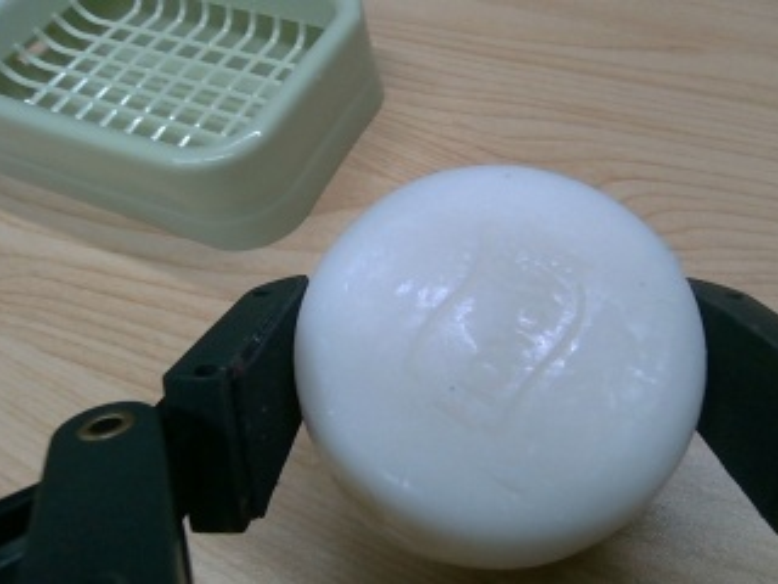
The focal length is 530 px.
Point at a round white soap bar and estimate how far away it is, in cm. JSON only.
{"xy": [499, 354], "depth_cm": 7.3}
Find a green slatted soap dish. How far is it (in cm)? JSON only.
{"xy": [181, 110], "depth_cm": 16.2}
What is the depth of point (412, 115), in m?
0.18
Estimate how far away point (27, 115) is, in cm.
13.8
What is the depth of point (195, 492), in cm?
6.9
